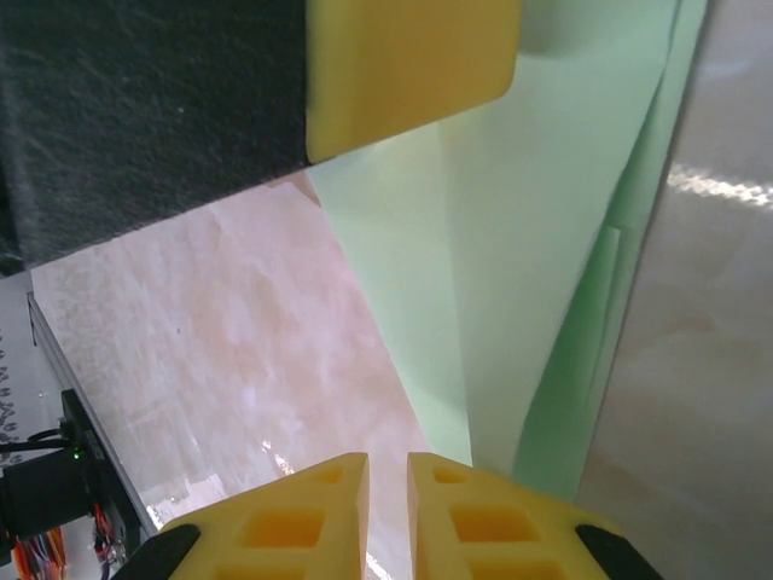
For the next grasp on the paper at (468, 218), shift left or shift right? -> right
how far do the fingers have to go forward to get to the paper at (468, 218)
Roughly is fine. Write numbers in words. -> one inch
